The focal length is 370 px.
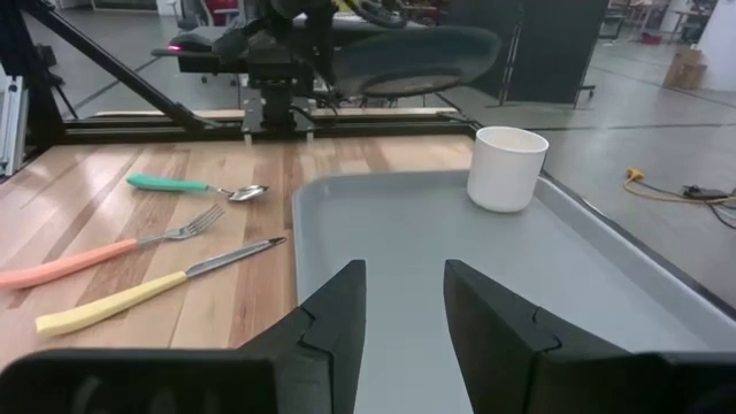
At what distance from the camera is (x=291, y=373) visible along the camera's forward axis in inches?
1.53

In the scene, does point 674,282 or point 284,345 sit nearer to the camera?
point 284,345

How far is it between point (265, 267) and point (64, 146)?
1.552 feet

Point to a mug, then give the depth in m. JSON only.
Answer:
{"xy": [507, 169], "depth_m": 0.443}

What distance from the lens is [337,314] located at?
0.07 metres

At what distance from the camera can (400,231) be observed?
17.25 inches

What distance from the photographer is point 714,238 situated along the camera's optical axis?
2066mm

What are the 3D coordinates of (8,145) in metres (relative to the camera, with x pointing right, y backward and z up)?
(-0.501, -0.514, 0.088)

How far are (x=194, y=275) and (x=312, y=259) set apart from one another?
0.370 feet

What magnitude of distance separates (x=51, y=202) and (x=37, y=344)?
0.24m

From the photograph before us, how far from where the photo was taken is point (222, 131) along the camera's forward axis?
647 mm

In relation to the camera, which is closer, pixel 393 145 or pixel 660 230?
pixel 393 145

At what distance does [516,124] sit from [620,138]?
3.005 feet

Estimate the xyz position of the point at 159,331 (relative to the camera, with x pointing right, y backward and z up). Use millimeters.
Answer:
(-171, -301, -100)

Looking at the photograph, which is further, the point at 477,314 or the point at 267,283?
the point at 267,283

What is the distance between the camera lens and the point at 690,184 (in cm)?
263.7

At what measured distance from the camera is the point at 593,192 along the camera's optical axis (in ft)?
8.09

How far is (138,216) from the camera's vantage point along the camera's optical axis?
1.438 ft
